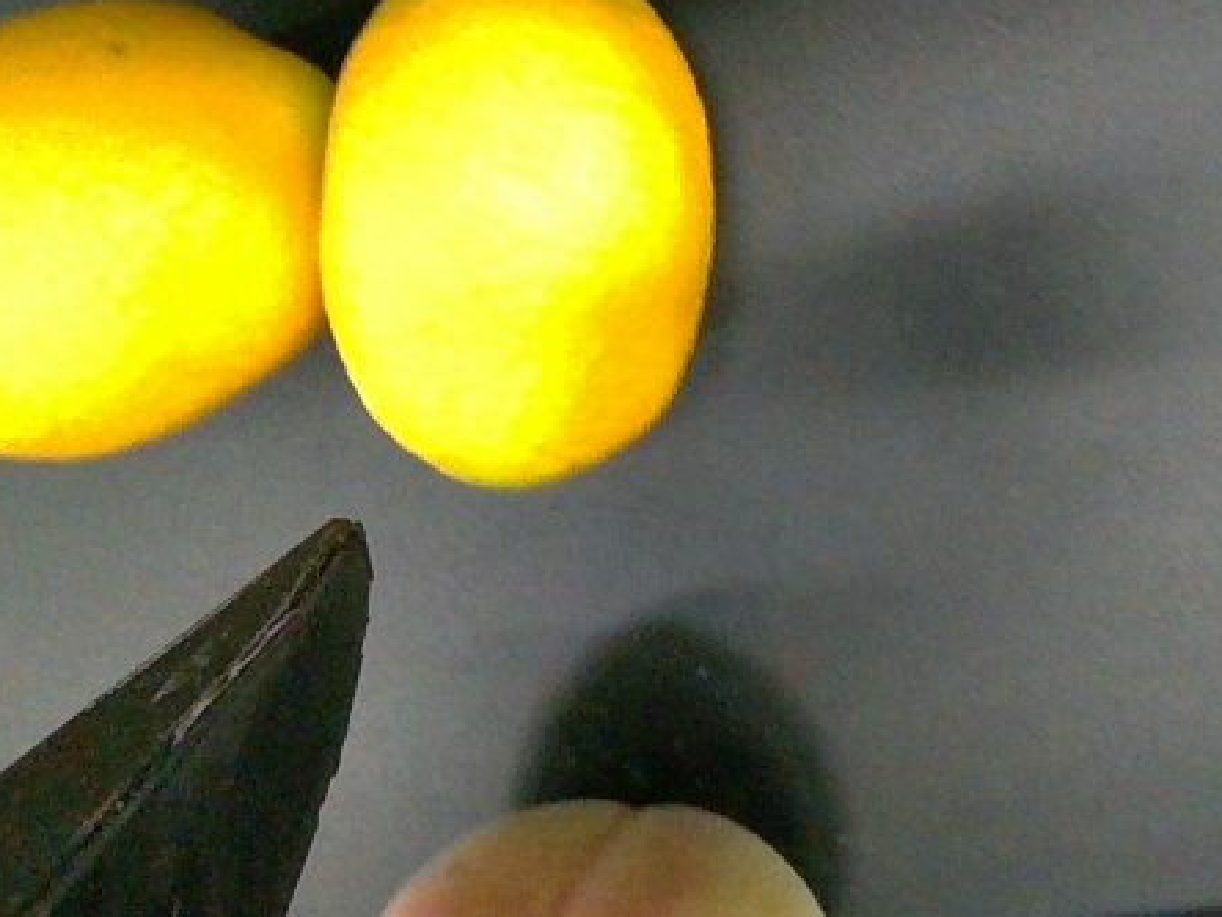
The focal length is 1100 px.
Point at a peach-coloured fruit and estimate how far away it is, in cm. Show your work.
Location: (595, 888)
Endpoints: (405, 883), (805, 883)
Size in the image = 805 - 405 = 400 px
Real size ≈ 6.3 cm
Depth = focal length × real size / size in the image = 1100 × 6.3 / 400 = 17.3 cm
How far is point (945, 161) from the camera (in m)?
0.179
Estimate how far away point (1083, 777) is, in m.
0.188
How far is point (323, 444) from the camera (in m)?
0.205
